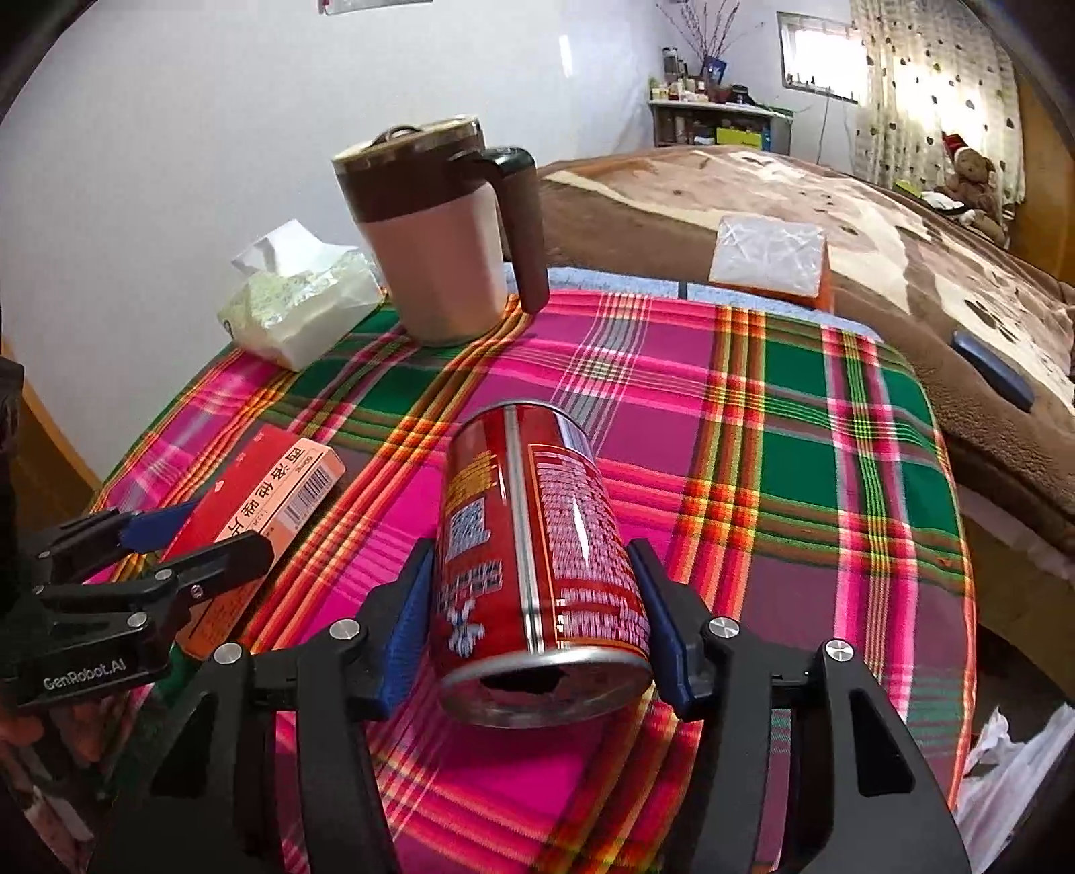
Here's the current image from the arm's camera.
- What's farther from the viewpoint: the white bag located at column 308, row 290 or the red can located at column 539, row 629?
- the white bag
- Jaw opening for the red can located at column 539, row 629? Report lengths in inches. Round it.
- around 2 in
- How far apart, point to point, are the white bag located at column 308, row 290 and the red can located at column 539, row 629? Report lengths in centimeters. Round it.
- around 28 cm
